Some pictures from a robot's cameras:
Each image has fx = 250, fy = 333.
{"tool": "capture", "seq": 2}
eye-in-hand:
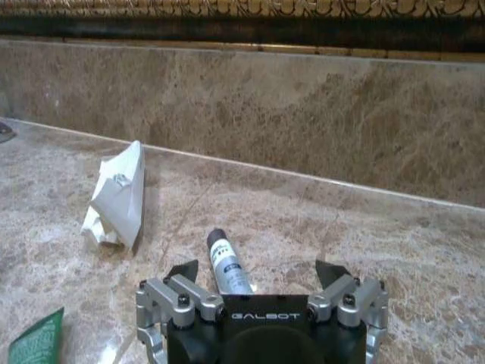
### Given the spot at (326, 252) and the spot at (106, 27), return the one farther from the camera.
spot at (106, 27)

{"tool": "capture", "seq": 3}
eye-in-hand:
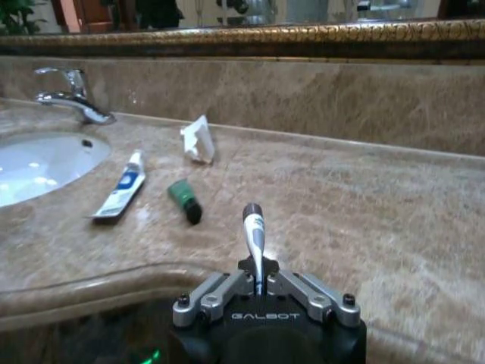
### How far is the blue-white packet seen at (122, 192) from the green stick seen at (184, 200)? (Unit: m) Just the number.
0.125

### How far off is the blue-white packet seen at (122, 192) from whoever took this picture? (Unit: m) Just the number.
0.418

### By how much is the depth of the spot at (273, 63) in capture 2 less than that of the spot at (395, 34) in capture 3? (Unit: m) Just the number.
0.128

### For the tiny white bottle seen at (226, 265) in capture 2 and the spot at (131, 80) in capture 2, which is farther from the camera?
spot at (131, 80) in capture 2

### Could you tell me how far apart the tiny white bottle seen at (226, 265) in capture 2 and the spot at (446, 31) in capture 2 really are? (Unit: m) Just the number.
0.277

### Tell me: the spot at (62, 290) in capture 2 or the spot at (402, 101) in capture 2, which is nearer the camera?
spot at (62, 290) in capture 2

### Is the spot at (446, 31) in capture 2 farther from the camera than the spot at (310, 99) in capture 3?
no

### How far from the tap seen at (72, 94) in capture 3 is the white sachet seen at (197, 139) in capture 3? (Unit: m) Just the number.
0.460

